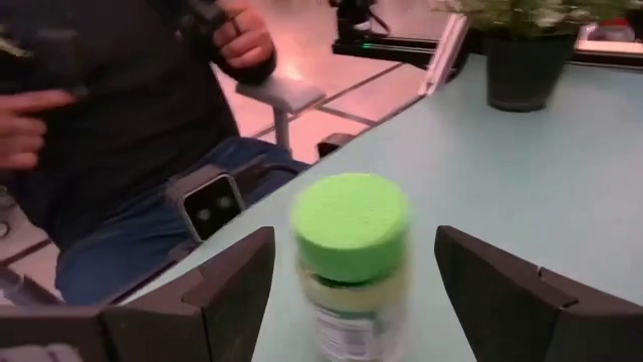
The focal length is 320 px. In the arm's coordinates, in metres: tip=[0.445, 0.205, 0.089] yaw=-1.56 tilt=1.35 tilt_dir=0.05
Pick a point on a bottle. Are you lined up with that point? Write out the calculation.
Bottle: pixel (351, 262)
Spot straight below the gripper: (354, 237)
Offset right in the picture ≈ -0.002 m
Offset up in the picture ≈ -0.007 m
Picture right, in the arm's axes = (cos(yaw), sin(yaw)) = (cos(-1.56), sin(-1.56)) = (0.011, -1.000)
Picture up, in the arm's axes = (-sin(yaw), cos(yaw)) = (1.000, 0.011)
Move = offset right × picture right + offset up × picture up = -0.002 × (0.011, -1.000) + (-0.007) × (1.000, 0.011) = (-0.007, 0.002) m
Target = tip + move = (0.445, 0.205) + (-0.007, 0.002) = (0.438, 0.207) m
Distance to move = √((-0.007)² + 0.002²) = 0.007 m
Lined up (within 0.02 m)? 0.007 < 0.02, so yes
